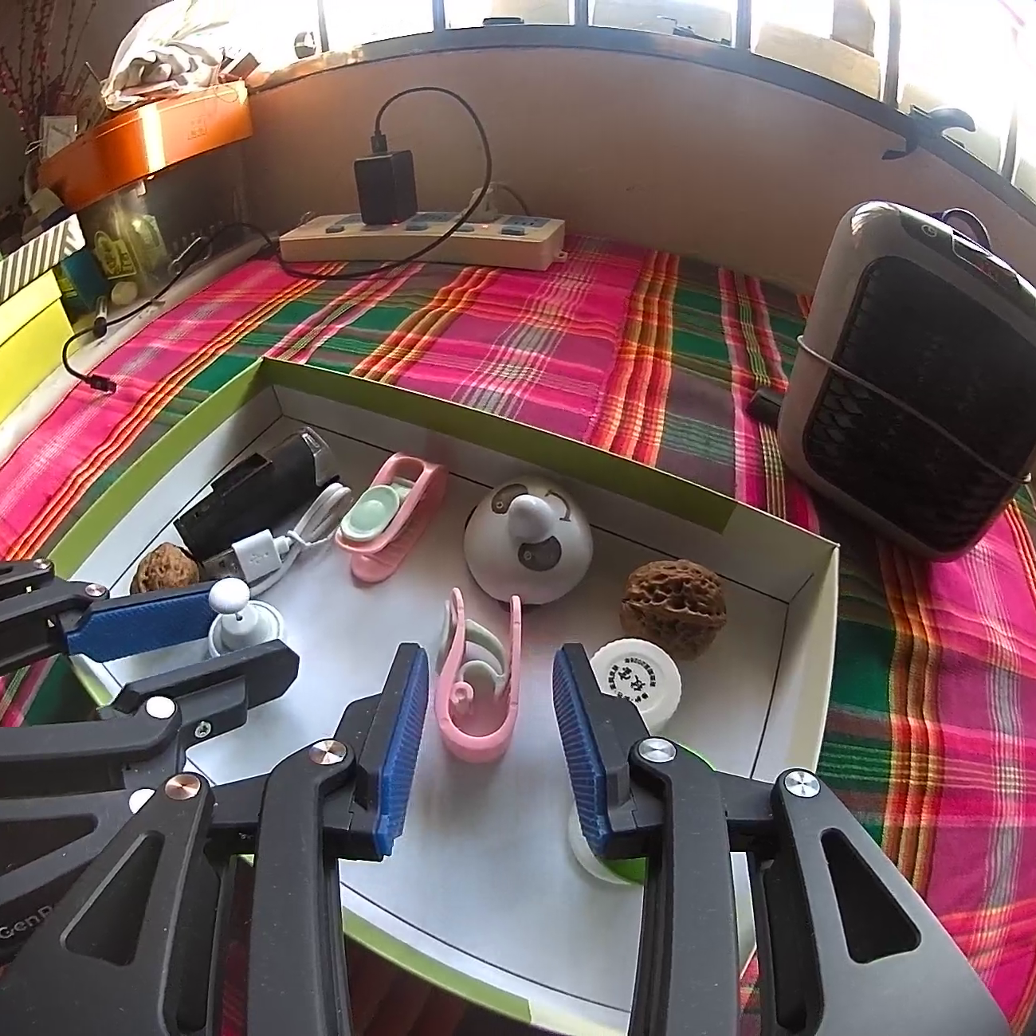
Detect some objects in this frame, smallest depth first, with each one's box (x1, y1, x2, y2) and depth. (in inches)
1. white round bottle cap: [591, 638, 682, 735], 4.7 in
2. pink plastic clip: [434, 588, 522, 763], 4.9 in
3. brown walnut: [620, 559, 727, 661], 5.0 in
4. white round toy: [464, 476, 593, 604], 5.7 in
5. white usb cable: [231, 482, 352, 596], 6.1 in
6. pink plastic clip: [336, 453, 447, 583], 6.5 in
7. white power strip: [280, 212, 565, 271], 12.5 in
8. black power adapter: [355, 132, 418, 226], 13.0 in

